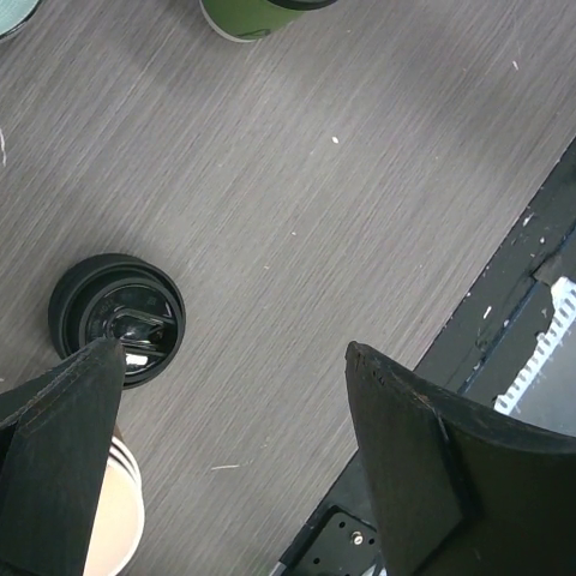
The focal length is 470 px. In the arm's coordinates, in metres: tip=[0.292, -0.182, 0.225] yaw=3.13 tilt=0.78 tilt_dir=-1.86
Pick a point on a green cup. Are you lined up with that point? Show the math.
Green cup: pixel (240, 21)
Where the gripper would land if it went straight down: (164, 282)
Offset right in the image ≈ 0.047 m
Offset up in the image ≈ 0.165 m
Image right, in the arm's axes = (cos(yaw), sin(yaw)) = (cos(3.13), sin(3.13)) = (-1.000, 0.012)
Image up, in the arm's axes = (-sin(yaw), cos(yaw)) = (-0.012, -1.000)
Move = offset right · image right + offset up · image up = 0.047 · (-1.000, 0.012) + 0.165 · (-0.012, -1.000) = (-0.049, -0.164) m
Goal = tip + move = (0.292, -0.182) + (-0.049, -0.164) = (0.243, -0.346) m
Distance to move = √((-0.049)² + (-0.164)²) = 0.171 m
Lined up (within 0.02 m)? 0.171 ≥ 0.02, so no
